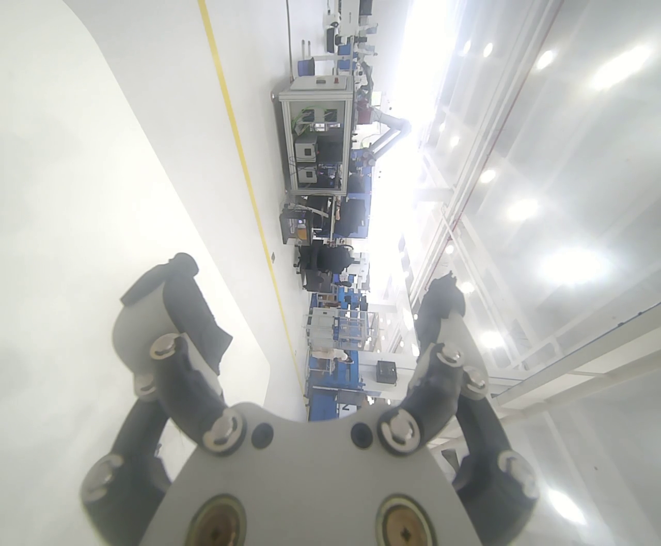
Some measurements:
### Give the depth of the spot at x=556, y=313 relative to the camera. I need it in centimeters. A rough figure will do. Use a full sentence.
From where the picture was taken, the spot at x=556, y=313 is about 362 centimeters away.

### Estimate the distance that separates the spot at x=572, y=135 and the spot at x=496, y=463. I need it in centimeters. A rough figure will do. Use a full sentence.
A string stretched from the spot at x=572, y=135 to the spot at x=496, y=463 would measure 521 centimeters.

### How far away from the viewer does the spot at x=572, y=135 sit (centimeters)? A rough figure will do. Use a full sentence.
From the lens, the spot at x=572, y=135 is about 329 centimeters away.

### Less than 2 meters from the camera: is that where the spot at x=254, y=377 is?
yes

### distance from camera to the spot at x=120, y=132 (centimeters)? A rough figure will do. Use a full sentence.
The camera sees the spot at x=120, y=132 at a depth of 31 centimeters.

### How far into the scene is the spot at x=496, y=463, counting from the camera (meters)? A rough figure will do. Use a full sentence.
From where the picture was taken, the spot at x=496, y=463 is about 0.07 meters away.

